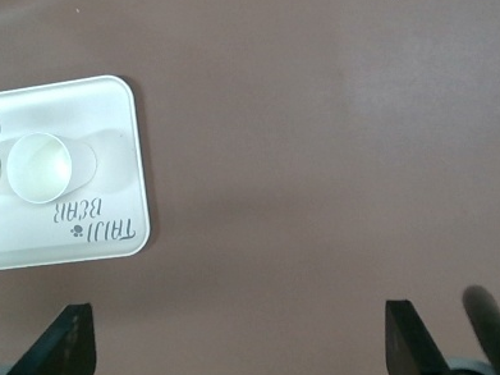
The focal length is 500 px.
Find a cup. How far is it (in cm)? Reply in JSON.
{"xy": [47, 165], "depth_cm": 58.8}
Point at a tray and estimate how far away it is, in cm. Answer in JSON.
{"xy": [0, 232], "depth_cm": 62.3}
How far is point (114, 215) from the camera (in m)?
0.605
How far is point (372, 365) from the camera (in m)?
0.571
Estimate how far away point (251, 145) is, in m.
0.591
